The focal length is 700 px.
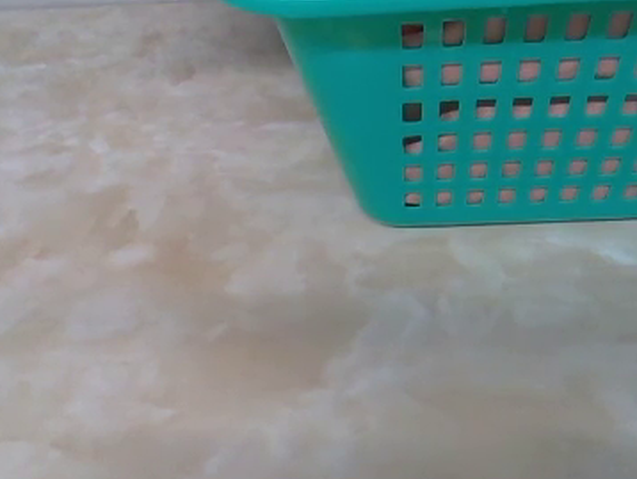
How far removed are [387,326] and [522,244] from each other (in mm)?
61

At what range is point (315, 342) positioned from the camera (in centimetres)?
22.4

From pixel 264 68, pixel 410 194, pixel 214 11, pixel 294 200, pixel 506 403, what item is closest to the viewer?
pixel 506 403

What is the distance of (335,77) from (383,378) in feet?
0.291

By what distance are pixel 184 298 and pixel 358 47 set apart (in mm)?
109

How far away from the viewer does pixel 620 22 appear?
17.5 centimetres

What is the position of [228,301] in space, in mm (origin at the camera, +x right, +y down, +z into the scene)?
(-30, 22, 241)

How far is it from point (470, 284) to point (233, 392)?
87 millimetres

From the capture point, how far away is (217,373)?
219mm

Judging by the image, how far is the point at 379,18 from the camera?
175mm

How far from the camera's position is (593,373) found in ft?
0.667

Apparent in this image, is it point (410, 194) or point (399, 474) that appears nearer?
point (399, 474)

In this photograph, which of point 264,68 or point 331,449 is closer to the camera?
point 331,449

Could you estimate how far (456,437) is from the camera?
19.3cm

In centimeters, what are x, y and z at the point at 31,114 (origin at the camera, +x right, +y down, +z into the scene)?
(-13.7, -5.9, 34.7)

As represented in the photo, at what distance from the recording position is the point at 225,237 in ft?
0.875

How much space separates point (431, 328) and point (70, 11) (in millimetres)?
320

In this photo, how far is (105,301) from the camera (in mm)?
247

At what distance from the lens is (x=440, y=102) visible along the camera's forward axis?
0.669 feet

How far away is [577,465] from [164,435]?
0.385 feet

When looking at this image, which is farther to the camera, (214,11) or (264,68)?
(214,11)

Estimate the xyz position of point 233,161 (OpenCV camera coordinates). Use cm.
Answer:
(-3.5, -3.3, 30.3)

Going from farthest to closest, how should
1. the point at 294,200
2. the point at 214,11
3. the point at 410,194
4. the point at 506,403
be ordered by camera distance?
the point at 214,11, the point at 294,200, the point at 410,194, the point at 506,403
